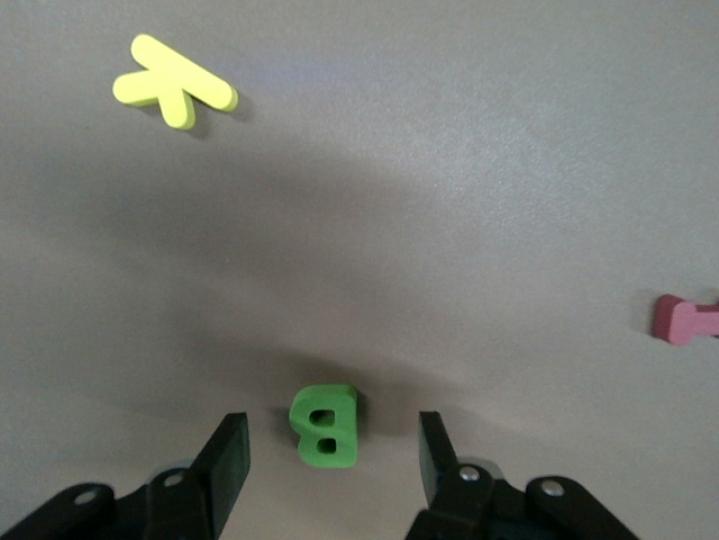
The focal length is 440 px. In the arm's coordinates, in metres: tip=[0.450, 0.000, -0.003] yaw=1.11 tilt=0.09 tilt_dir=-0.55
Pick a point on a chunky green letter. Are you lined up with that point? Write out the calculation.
Chunky green letter: at (322, 413)
Where the gripper would land: (333, 430)
Error right in the image ≈ -0.004 m
Error up in the image ≈ 0.005 m
Image right, in the arm's axes = (cos(yaw), sin(yaw)) = (cos(1.11), sin(1.11)) = (0.445, 0.896)
Image up, in the arm's axes = (-sin(yaw), cos(yaw)) = (-0.896, 0.445)
Move = error right · image right + error up · image up = -0.004 · (0.445, 0.896) + 0.005 · (-0.896, 0.445) = (-0.006, -0.001) m
Target = tip + move = (0.450, 0.000) + (-0.006, -0.001) = (0.444, -0.001) m
Distance to move = √((-0.006)² + (-0.001)²) = 0.006 m
Lined up (within 0.02 m)? 0.006 < 0.02, so yes
